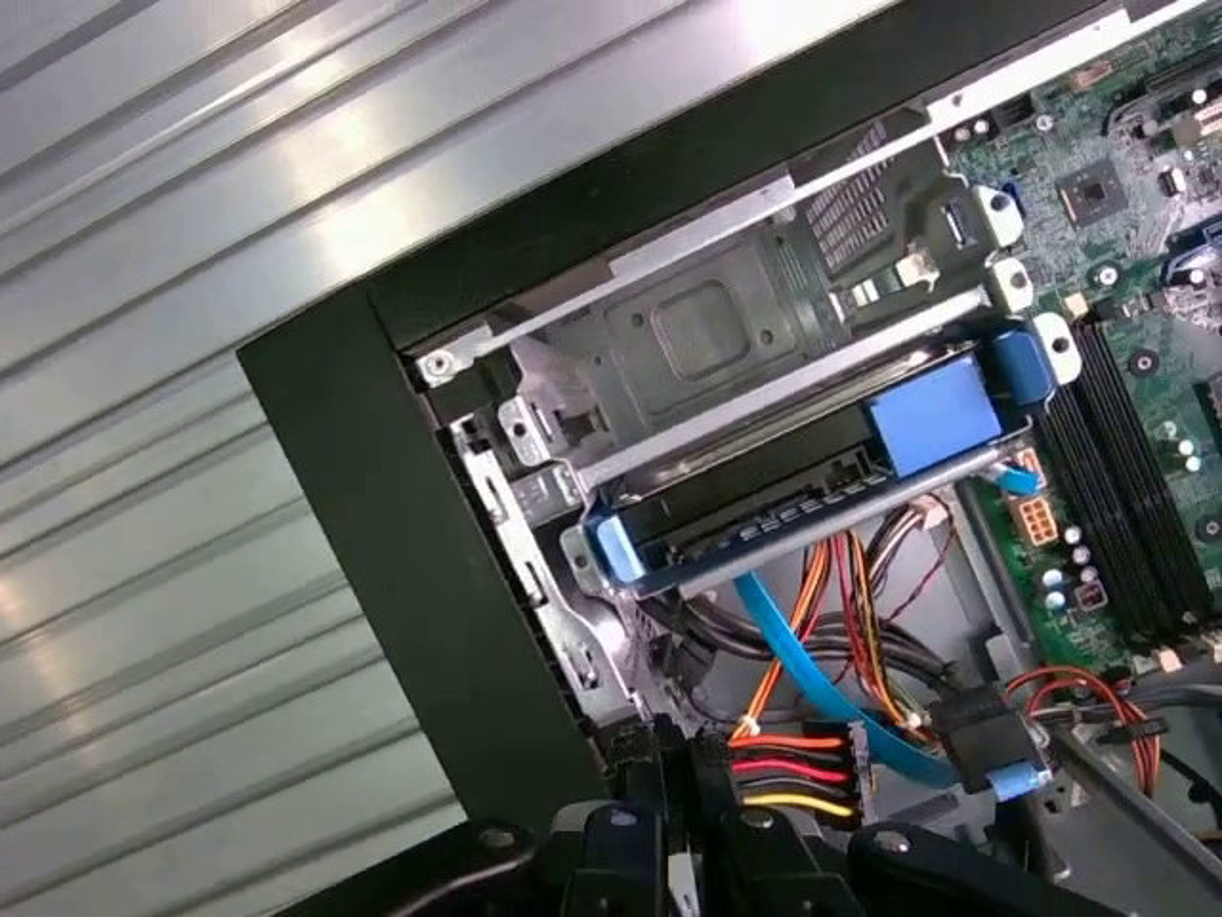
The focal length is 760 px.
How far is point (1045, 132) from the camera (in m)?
0.302
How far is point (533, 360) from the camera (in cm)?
21.3
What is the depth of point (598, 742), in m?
0.186
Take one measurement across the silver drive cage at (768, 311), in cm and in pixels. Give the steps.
Physical size ≈ 13.2 cm
Endpoints: (504, 433), (1011, 200)
Size in the image = √((1011 - 504)² + (433 - 200)²) = 558 px
